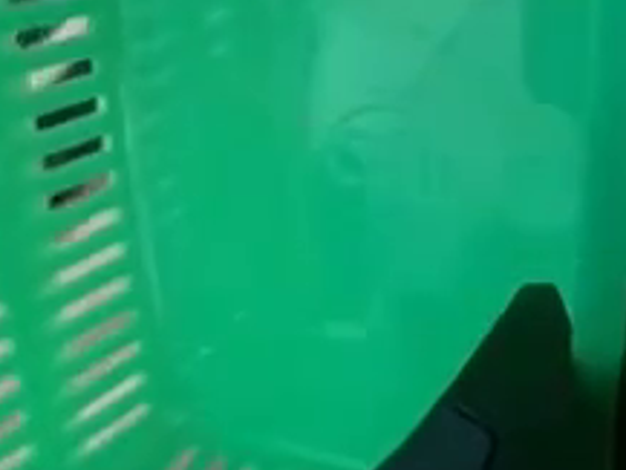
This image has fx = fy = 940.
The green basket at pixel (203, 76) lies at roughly 19 centimetres from the camera.
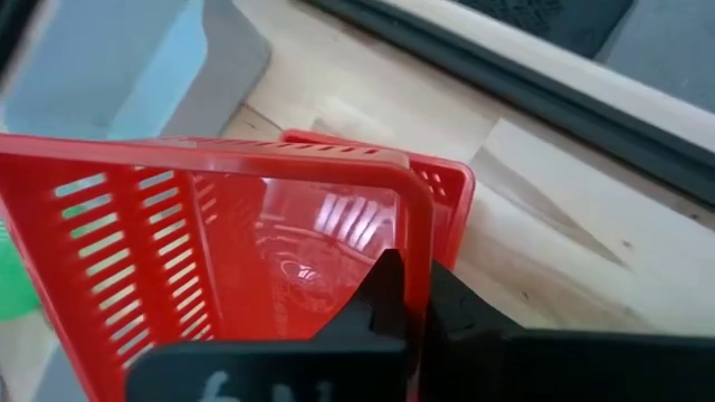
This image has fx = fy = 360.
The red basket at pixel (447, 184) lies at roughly 19 centimetres from the camera.
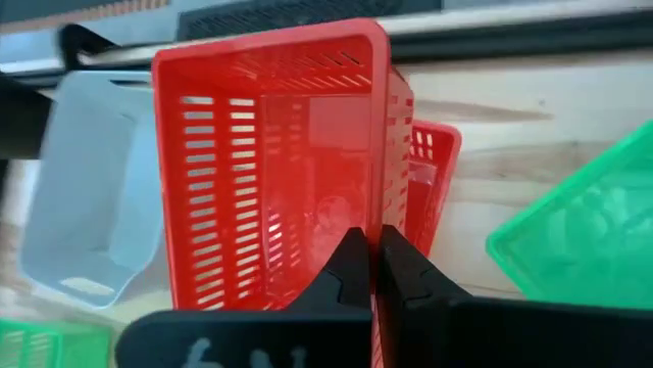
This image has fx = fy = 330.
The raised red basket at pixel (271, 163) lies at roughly 18 centimetres from the camera.
